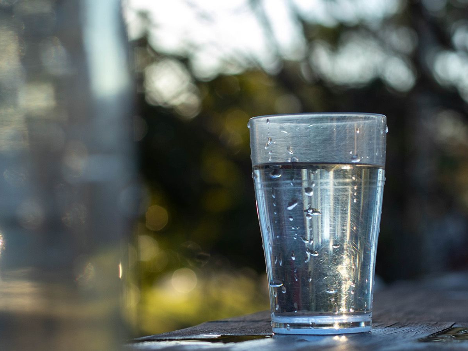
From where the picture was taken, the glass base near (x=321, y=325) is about 0.521m away.
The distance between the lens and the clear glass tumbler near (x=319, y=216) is 0.524m.
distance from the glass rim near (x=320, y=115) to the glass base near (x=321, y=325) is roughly 0.112m
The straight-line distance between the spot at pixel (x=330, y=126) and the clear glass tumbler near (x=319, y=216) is 0.049m.
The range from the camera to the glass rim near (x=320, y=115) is 0.524m.
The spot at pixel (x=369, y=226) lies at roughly 0.535m from the camera.
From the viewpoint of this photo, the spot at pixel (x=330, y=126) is 0.526m away.
